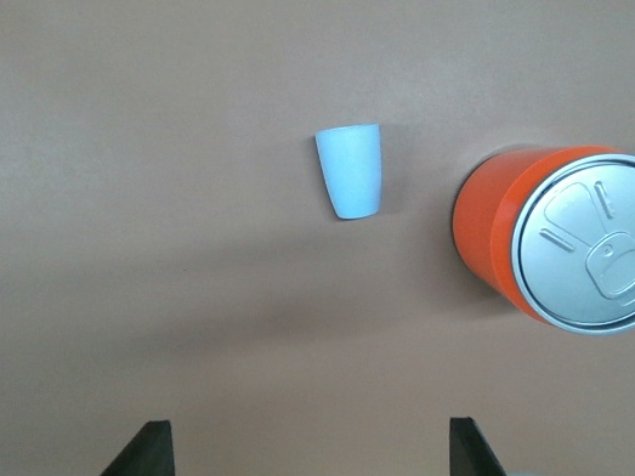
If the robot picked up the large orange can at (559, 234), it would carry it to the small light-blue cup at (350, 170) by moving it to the left in the frame.
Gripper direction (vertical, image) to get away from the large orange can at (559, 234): down.
